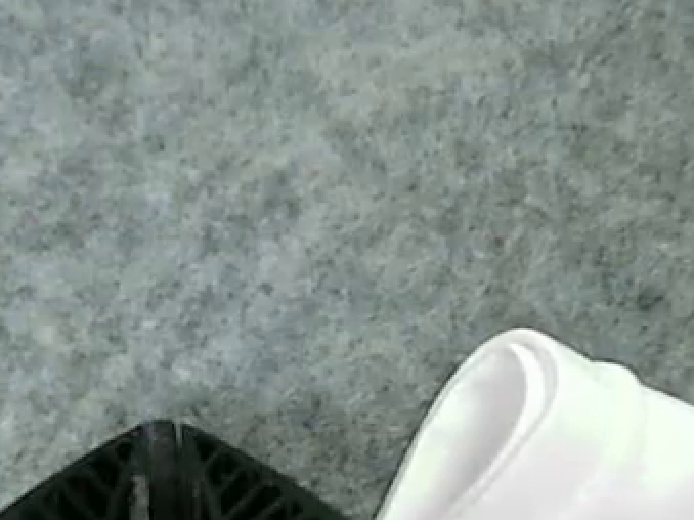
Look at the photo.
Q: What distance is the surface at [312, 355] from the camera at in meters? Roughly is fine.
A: 0.13m
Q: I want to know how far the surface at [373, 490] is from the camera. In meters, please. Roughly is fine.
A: 0.14m
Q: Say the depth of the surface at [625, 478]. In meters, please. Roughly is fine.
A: 0.13m
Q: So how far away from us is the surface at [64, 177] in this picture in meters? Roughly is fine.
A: 0.12m
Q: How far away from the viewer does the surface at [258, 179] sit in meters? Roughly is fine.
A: 0.13m
